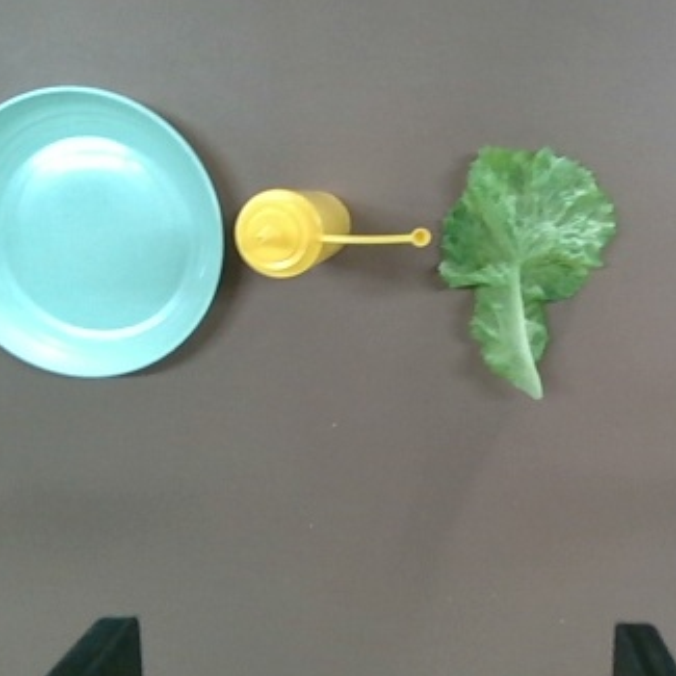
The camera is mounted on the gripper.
Query: Tell me the along-axis distance from the gripper's tips to the leaf at x=531, y=225. Answer in inches.
Result: 16.0in.
Query: In the gripper frame, how far must I translate up or down so I'm aligned with the leaf at x=531, y=225? Answer in inches.
Result: 3.9in up.
Query: Say whether the leaf at x=531, y=225 is left of the gripper.
Result: No.
